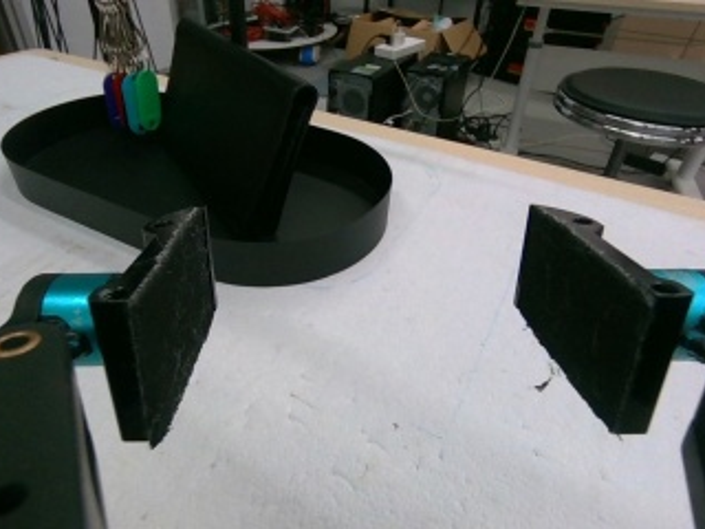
camera to point 545,117 distance pls
Roughly is fine. Answer: 2235 mm.
Is the camera closer to point 69,67 than to point 487,402? Write 1 for yes and 0 for no. Answer: 0
Compare the depth of point 402,181 and point 505,450. Which is farther? Answer: Point 402,181.
Could you estimate how far point 230,214 is from the camera? Roughly is fine. Answer: 301 mm.
Judging from the image, how far is point 505,450 from point 487,402? Roughly is fine. Answer: 23 mm.
How far is point 192,219 from me, looking through this camera? Roughly is fine. Answer: 101 mm.
